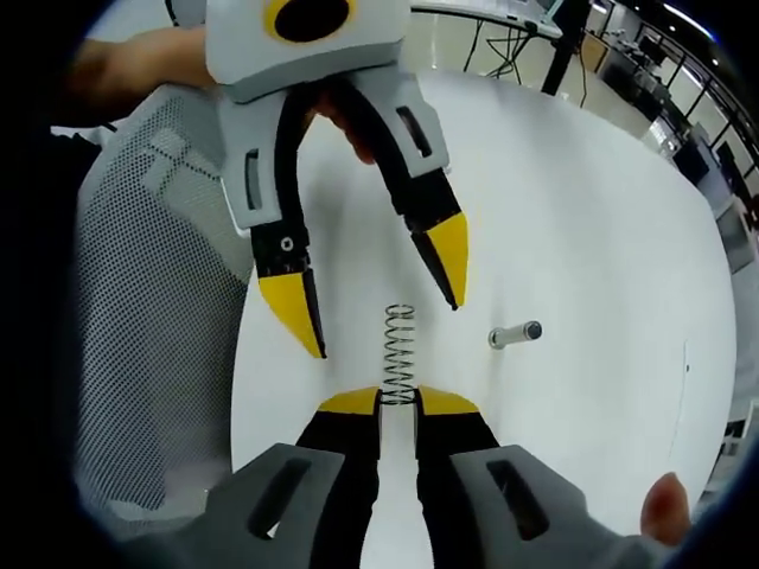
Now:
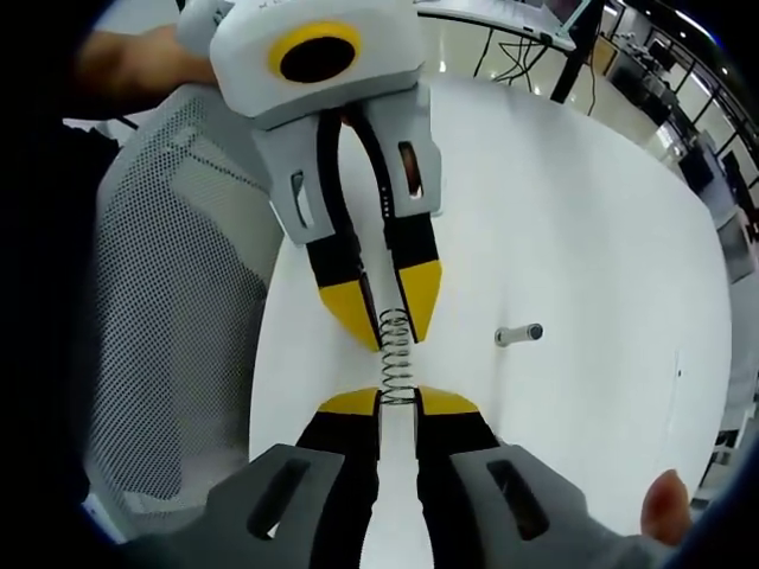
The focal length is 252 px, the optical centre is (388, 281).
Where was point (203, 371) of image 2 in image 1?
[183, 377]
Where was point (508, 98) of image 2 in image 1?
[496, 90]
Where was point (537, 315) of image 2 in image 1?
[535, 312]
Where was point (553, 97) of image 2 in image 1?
[543, 90]
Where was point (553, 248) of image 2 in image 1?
[549, 240]
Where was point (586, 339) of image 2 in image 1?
[589, 336]
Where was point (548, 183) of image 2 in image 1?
[541, 173]
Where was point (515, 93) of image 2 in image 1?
[504, 85]
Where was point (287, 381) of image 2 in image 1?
[267, 387]
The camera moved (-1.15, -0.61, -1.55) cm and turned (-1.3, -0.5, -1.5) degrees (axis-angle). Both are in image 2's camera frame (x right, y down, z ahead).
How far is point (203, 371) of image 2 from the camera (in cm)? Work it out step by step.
Same point in image 1: (183, 377)
Lens distortion: too large to triangulate
Estimated depth ≈ 17.2 cm
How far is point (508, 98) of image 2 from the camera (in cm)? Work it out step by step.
Same point in image 1: (496, 90)
Lens distortion: too large to triangulate
Estimated depth ≈ 30.2 cm
